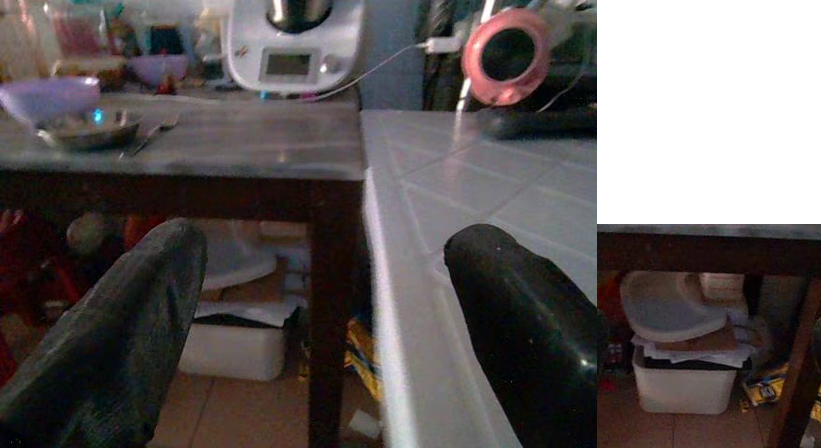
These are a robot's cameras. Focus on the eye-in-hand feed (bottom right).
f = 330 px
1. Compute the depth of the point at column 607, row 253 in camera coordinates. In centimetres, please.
51 centimetres
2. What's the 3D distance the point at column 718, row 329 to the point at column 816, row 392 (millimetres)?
373 millimetres
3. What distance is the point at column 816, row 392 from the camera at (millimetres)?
770 millimetres
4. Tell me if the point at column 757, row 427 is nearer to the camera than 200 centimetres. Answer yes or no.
yes
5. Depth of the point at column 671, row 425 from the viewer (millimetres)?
1062 millimetres
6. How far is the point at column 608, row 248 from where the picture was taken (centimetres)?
50 centimetres
